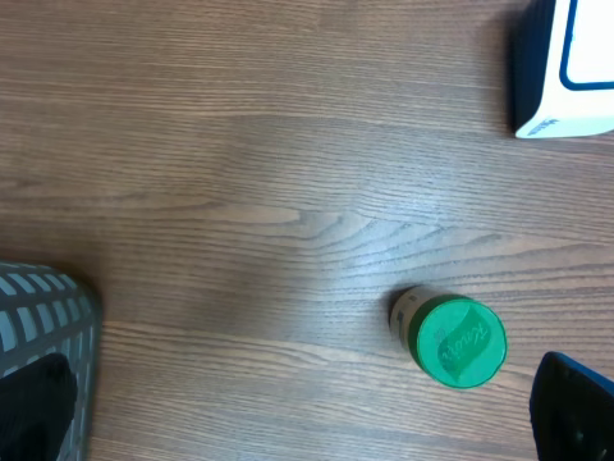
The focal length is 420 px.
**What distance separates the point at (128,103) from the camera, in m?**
approximately 0.385 m

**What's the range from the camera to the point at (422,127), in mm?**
approximately 395 mm

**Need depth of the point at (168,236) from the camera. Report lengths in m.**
approximately 0.384 m

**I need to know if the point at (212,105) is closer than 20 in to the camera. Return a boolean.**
true

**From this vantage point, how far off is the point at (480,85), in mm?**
approximately 398 mm

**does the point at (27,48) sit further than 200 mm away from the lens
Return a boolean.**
true

